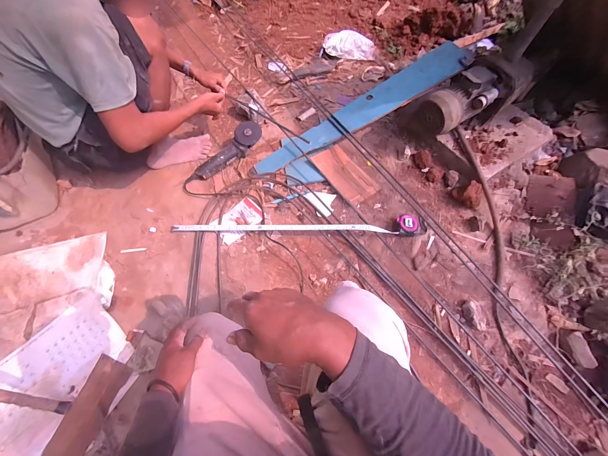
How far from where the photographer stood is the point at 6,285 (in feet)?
2.609

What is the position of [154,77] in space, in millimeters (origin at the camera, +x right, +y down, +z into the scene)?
(-401, -401, 686)

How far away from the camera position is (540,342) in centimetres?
66.0

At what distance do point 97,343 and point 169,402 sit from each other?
0.509 meters

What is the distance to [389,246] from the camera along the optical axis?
0.828m

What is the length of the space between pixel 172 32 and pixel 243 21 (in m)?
0.364

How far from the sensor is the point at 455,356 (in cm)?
68.7

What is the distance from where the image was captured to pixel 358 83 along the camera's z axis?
114.2 centimetres

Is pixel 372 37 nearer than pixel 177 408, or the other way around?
pixel 177 408

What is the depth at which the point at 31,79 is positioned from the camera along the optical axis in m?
0.586

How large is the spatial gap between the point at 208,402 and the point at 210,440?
0.159ft

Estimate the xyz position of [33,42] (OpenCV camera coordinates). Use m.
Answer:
(-0.565, -0.387, 0.537)

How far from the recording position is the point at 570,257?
0.748 meters

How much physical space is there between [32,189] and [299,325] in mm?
1016

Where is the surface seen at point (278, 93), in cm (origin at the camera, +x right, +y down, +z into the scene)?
(-11.3, -58.8, 112.7)

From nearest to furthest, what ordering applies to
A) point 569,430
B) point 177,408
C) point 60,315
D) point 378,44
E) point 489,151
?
point 177,408 → point 569,430 → point 60,315 → point 489,151 → point 378,44

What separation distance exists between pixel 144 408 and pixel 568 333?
0.971 meters

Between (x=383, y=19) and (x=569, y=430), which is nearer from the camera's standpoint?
(x=569, y=430)

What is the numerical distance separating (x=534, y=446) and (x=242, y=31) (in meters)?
1.846

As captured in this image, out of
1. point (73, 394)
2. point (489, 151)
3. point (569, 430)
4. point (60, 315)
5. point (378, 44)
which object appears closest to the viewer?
point (569, 430)

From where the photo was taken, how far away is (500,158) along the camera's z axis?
0.864 m

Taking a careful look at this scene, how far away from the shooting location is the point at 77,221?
902 mm

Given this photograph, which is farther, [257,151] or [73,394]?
[257,151]
